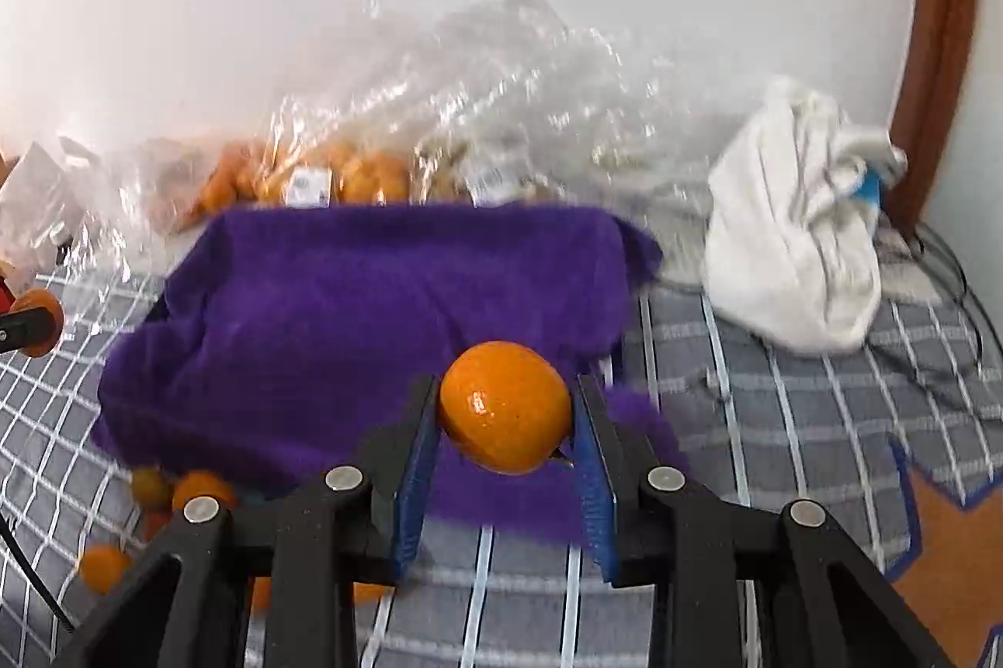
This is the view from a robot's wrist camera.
**Question:** 7 cm of clearance, enough for the large orange near x=504, y=406?
**Answer:** yep

**Question:** Camera-to-white cloth range?
**Answer:** Looks like 24.2 cm.

**Question:** Please report the distance between the lens and the fuzzy purple towel.
**Answer:** Depth: 30.4 cm.

**Question:** How far into the scene is the large orange near x=504, y=406, counting from the camera?
**Answer:** Roughly 10.5 cm from the viewpoint.

**Question:** Now find how far the white cloth near x=789, y=266 is from the fuzzy purple towel near x=289, y=336.
**Answer:** 32.2 cm or so.

